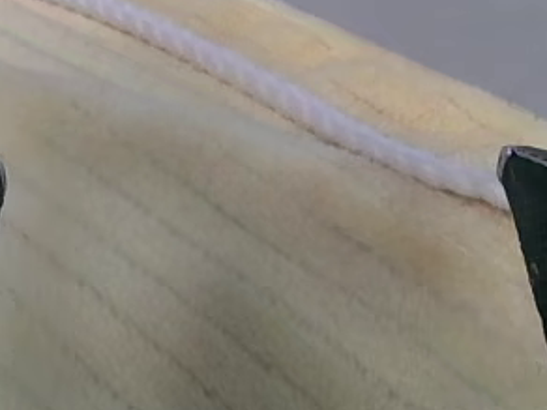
The range from the camera to the surface at (323, 29) is 22.4 cm.
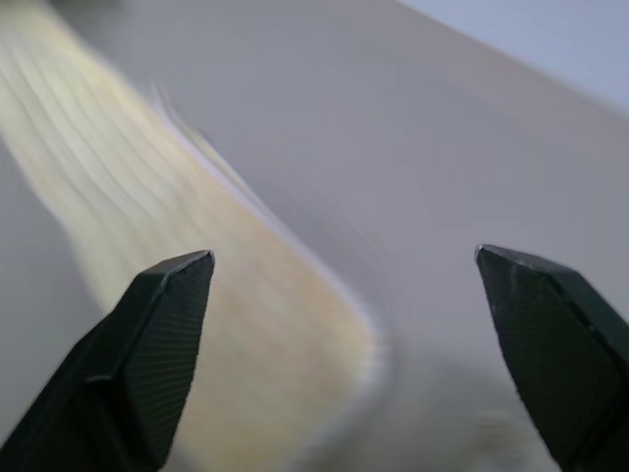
The range from the camera to the surface at (533, 291) is 7.8 cm.
